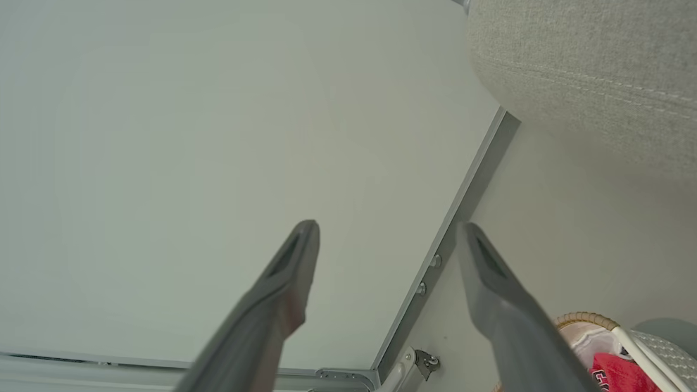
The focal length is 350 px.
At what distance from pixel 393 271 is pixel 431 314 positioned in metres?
0.176

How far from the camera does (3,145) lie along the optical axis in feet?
1.943

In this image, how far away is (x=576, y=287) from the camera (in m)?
0.511

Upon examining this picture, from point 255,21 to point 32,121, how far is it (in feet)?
1.312

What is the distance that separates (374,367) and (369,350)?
0.267 feet

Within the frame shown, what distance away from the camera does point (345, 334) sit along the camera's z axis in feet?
2.995

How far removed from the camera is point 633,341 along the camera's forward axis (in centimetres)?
28.6

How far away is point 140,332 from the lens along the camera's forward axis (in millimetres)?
814

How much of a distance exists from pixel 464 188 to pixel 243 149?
0.466m

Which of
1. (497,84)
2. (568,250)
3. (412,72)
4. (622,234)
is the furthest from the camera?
(412,72)

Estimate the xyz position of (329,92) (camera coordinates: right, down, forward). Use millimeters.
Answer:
(-33, -185, 629)

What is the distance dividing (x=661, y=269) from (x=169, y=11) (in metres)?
0.784

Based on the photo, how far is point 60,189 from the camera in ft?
2.092

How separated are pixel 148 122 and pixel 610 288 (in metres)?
0.775

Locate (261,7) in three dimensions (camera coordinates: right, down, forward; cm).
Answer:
(-13.6, -29.7, 55.8)

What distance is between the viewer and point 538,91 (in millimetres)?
258

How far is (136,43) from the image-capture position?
55.9 cm

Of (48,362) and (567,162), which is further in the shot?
(48,362)

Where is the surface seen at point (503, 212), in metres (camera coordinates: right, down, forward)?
(0.330, 0.035, 0.710)

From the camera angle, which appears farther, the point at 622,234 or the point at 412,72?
the point at 412,72

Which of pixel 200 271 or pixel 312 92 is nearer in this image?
pixel 312 92

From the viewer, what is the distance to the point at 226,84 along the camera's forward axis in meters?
0.602

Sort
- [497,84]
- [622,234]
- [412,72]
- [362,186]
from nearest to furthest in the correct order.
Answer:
[497,84] < [622,234] < [412,72] < [362,186]
